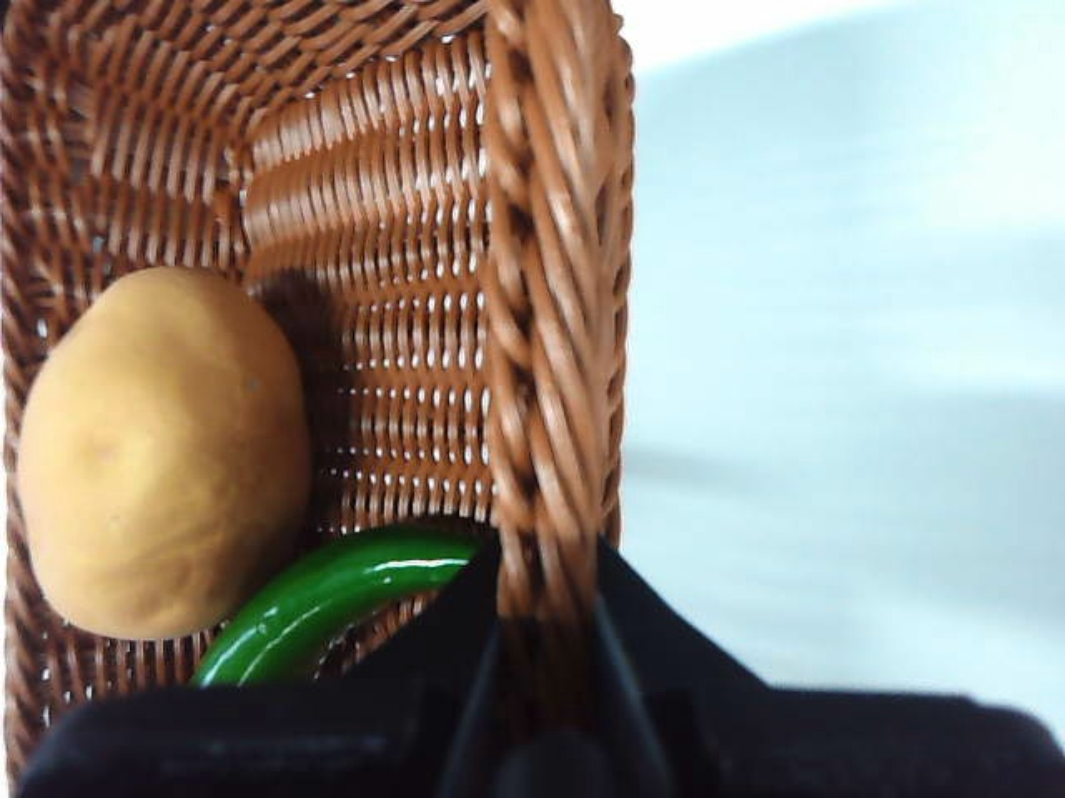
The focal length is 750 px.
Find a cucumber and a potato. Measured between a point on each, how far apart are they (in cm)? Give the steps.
Cucumber: pixel (325, 607), depth ≈ 16.4 cm
Potato: pixel (158, 451), depth ≈ 16.4 cm
Offset in the image plane ≈ 5.0 cm
Depth offset = 16.4 − 16.4 = 0.0 cm
Total distance = √(offset in the image plane² + depth offset²) = √(5.0² + 0.0²) = 5.0 cm
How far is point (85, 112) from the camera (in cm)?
21.7
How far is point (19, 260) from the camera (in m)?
0.210
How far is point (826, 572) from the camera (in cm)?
26.1
